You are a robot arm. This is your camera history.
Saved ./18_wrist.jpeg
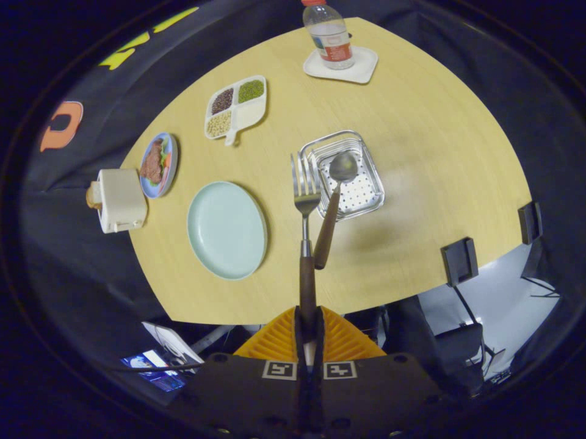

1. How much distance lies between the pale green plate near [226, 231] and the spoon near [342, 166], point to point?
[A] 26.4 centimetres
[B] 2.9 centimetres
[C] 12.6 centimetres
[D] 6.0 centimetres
A
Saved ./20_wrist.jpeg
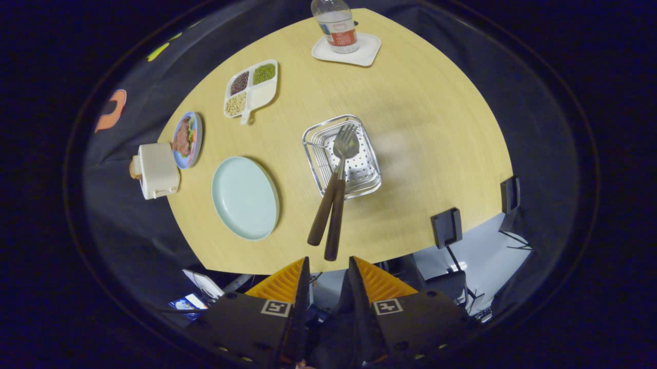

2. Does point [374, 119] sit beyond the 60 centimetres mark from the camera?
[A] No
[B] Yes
A
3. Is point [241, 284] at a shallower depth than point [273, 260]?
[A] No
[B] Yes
A
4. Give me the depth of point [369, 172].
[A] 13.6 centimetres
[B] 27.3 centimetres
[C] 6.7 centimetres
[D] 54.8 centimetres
B
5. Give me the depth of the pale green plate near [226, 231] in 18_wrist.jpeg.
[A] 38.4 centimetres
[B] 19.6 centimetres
A
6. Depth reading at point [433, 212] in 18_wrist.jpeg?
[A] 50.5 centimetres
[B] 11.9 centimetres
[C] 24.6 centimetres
C
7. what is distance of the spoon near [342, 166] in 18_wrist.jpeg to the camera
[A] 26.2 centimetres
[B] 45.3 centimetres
A
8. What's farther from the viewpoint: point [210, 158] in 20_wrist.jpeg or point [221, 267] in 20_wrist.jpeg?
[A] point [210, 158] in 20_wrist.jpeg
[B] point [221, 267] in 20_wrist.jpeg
B
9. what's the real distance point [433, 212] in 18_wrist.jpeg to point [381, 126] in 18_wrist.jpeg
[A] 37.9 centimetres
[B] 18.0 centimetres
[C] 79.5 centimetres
B
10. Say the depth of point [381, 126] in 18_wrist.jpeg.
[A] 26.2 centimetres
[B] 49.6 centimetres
A
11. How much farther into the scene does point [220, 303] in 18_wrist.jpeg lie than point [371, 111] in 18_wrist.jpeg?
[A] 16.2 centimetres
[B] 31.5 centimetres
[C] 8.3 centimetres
A
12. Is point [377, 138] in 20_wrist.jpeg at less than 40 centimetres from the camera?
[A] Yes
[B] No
A
